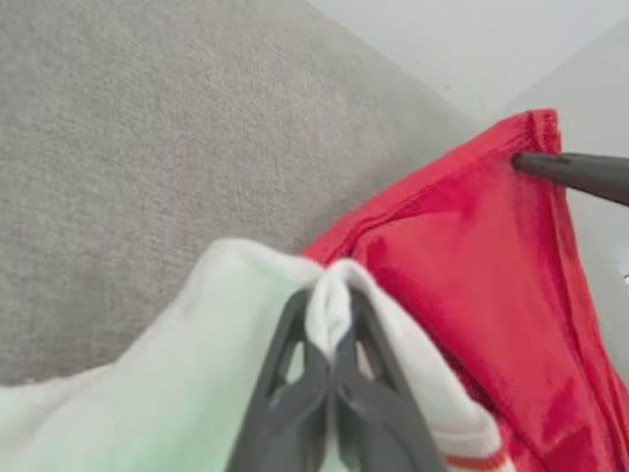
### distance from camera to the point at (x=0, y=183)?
15.7 cm

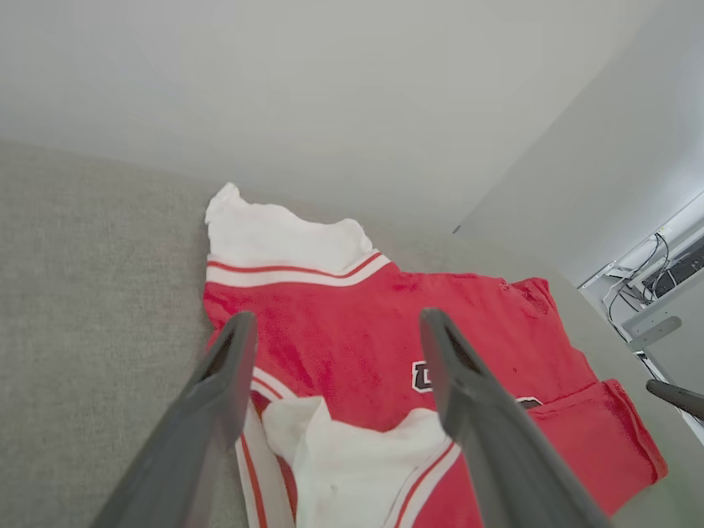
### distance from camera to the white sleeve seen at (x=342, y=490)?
21.7 cm

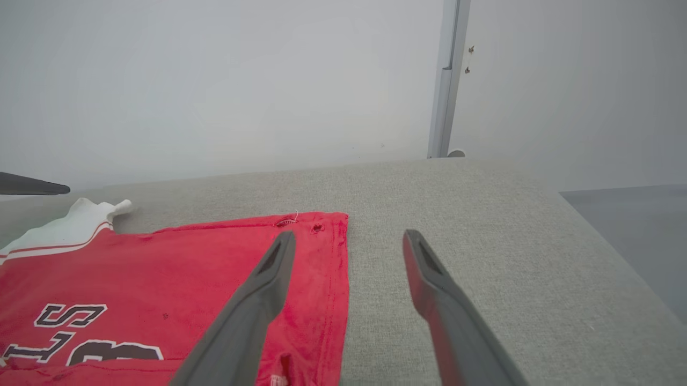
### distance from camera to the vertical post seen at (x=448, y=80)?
51.5 cm

